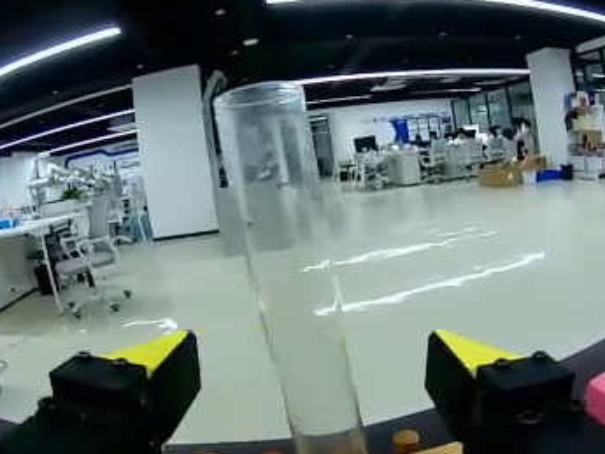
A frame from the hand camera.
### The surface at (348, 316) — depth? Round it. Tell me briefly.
Roughly 7 ft.

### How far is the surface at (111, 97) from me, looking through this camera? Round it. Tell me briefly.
Close to 16 ft.

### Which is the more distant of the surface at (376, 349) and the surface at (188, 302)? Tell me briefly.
I'd go with the surface at (188, 302).

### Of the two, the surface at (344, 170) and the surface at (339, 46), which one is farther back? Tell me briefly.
The surface at (344, 170) is the farther one.

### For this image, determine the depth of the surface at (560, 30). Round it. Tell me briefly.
13 ft or so.

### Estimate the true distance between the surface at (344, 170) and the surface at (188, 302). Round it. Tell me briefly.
The distance is about 12 ft.

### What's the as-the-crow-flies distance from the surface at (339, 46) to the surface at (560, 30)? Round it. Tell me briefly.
My estimate is 11 ft.

